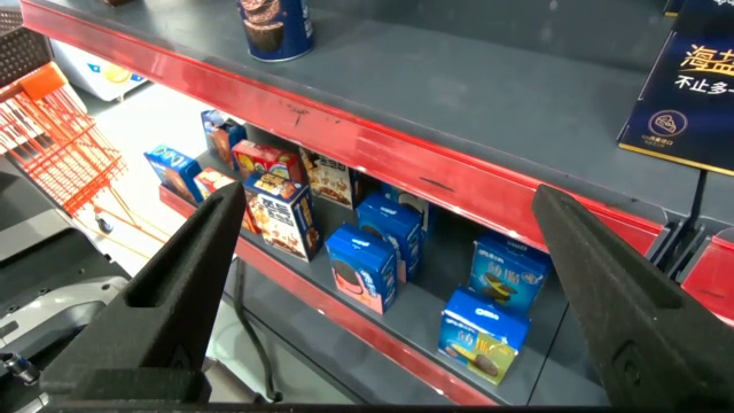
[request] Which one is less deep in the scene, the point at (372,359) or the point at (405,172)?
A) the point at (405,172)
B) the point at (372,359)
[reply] A)
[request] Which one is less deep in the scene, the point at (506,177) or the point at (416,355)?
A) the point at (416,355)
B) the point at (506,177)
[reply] B)
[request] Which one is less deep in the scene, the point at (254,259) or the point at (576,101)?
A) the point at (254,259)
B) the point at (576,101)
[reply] B)
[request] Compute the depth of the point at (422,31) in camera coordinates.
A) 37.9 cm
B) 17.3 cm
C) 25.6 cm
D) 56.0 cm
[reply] A)
